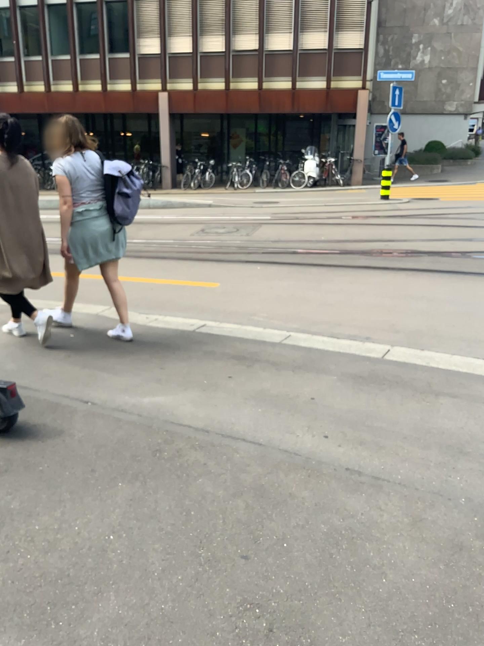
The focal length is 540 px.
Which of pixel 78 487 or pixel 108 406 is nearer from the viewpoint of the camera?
pixel 78 487

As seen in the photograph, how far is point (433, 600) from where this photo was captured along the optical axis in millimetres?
1778

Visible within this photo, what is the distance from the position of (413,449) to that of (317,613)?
1.15 metres

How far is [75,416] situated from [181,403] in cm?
60

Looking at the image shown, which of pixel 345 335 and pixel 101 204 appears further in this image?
pixel 345 335

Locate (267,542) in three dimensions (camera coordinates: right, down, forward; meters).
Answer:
(0.10, 0.86, 2.05)

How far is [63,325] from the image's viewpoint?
4.52m

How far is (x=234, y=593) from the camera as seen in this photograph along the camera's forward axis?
5.98 ft

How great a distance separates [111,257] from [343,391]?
2.02 metres

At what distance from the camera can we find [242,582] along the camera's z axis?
186 cm

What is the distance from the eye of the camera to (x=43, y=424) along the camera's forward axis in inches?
115

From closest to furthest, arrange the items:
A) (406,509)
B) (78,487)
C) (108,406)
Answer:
(406,509) → (78,487) → (108,406)

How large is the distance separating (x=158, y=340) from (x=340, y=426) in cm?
185

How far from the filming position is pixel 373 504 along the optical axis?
2254 millimetres

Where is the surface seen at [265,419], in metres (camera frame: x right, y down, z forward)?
(0.13, 0.57, 2.99)

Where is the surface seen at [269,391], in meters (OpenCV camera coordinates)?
(0.18, 0.46, 3.35)

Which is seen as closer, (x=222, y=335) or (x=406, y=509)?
(x=406, y=509)

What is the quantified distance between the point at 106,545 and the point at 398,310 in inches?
135

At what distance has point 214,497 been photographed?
7.60 ft

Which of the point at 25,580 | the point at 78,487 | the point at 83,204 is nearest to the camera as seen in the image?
the point at 25,580

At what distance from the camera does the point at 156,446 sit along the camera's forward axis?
2713 mm

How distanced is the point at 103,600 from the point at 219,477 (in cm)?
79

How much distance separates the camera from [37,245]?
158 inches
